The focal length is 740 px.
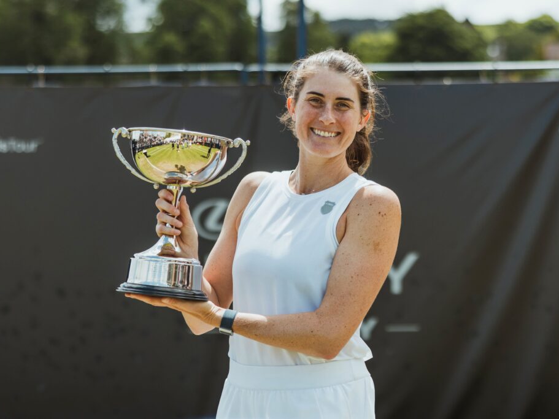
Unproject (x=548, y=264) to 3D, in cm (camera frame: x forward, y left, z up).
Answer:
(408, -148, -30)

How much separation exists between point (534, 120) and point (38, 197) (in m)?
2.82

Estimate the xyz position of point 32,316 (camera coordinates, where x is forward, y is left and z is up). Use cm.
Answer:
(423, 141, -61)

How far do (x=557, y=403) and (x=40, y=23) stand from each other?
49813 millimetres

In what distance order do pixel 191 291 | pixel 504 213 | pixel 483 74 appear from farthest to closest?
pixel 483 74 > pixel 504 213 > pixel 191 291

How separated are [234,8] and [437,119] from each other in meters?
59.4

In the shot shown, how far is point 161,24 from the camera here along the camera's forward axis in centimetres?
5816

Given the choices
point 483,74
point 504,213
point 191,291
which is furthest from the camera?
point 483,74

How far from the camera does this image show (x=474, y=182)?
13.5ft

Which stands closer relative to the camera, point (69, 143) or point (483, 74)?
point (69, 143)

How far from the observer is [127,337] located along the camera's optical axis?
421 cm

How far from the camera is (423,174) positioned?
4.14m

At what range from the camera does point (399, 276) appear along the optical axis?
163 inches

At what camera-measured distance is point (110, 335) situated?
4.22 m

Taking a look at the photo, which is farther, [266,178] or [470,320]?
[470,320]

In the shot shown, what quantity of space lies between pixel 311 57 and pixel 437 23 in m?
67.9

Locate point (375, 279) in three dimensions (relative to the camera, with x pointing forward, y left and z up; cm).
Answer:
(197, -26, -19)

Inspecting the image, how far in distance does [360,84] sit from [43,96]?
266 centimetres

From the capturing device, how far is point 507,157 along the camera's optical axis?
13.5ft

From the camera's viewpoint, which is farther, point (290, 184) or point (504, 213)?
point (504, 213)

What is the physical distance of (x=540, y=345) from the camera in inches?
161

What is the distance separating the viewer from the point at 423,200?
163 inches

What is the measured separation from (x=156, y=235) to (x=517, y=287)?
201cm
